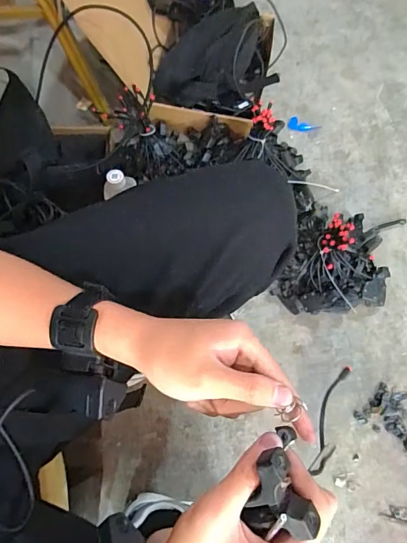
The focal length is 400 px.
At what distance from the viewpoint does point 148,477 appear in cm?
74.6

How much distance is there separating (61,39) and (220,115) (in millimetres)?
354

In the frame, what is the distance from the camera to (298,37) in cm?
113.3

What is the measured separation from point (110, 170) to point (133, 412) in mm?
461

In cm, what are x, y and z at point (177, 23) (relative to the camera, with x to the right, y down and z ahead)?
(-6.5, -64.5, 103.0)

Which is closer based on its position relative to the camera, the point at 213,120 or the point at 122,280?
the point at 122,280

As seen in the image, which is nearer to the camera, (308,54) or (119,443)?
(119,443)

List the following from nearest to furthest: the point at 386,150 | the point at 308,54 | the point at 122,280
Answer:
the point at 122,280, the point at 386,150, the point at 308,54

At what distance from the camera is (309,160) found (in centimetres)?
97.1

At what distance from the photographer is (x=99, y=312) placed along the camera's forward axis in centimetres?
30.6

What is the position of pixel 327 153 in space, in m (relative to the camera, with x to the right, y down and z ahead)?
(0.316, -0.300, 0.981)

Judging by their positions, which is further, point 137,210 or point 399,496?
point 399,496

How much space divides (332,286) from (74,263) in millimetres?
585

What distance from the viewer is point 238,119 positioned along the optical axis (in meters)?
0.918

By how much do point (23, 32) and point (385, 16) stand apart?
3.451ft

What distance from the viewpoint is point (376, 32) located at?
1.131m

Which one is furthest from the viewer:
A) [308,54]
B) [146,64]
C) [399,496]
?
[308,54]

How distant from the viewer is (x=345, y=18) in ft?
3.798

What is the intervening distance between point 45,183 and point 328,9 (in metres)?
1.023

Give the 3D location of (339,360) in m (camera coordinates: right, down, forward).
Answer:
(0.283, 0.182, 0.809)

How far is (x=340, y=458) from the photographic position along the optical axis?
751mm

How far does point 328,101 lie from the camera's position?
104.8 cm

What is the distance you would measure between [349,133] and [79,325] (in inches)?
37.05
